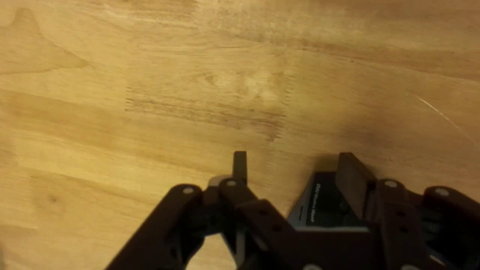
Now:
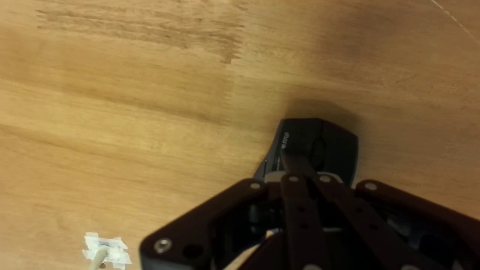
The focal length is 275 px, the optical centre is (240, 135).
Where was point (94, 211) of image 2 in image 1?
hidden
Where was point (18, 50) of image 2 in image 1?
[106, 125]
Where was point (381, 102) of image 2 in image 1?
[392, 174]
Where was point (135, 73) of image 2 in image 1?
[196, 145]
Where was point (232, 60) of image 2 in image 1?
[275, 139]
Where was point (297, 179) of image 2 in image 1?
on the gripper
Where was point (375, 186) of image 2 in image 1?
on the gripper
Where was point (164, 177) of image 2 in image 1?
hidden
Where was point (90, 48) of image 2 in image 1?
[163, 126]
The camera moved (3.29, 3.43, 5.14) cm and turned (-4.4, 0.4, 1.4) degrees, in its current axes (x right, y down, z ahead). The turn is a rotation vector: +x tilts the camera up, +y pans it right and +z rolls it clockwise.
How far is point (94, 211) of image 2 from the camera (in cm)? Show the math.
In image 1: hidden, so can't triangulate
Depth ≈ 25.1 cm
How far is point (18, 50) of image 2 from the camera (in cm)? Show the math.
In image 1: (106, 125)
Lens distortion: small
Corrected for the turn = (106, 125) rotated by (4.4, -0.4, -1.4) degrees = (102, 107)
Disparity in x = 102 - 18 = 84 px
Pixels from centre = 102 - 240 = -138 px
Depth = (focal length * move right - pixels from centre * move ahead) / disparity = (275 * 3.29 - (-138) * 5.14) / 84 = (904.75 - (-709.32)) / 84 = 1614.07 / 84 = 19.2 cm
